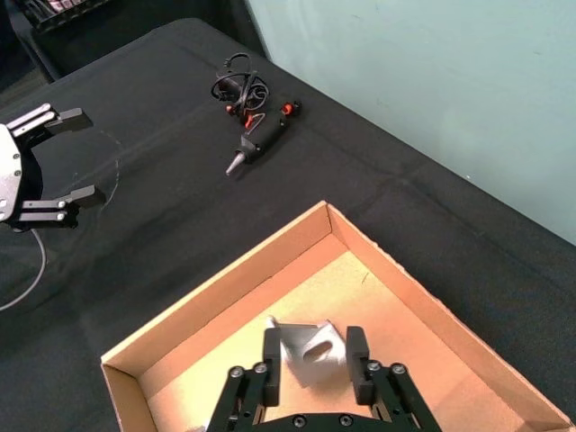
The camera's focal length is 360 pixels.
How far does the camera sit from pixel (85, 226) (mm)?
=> 381 mm.
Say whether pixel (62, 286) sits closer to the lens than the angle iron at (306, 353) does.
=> nope
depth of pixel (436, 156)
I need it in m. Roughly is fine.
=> It's roughly 0.74 m from the lens.
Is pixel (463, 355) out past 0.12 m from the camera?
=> yep
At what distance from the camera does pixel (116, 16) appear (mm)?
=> Looks like 892 mm.
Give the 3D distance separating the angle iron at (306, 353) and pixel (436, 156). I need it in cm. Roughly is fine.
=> Looks like 62 cm.
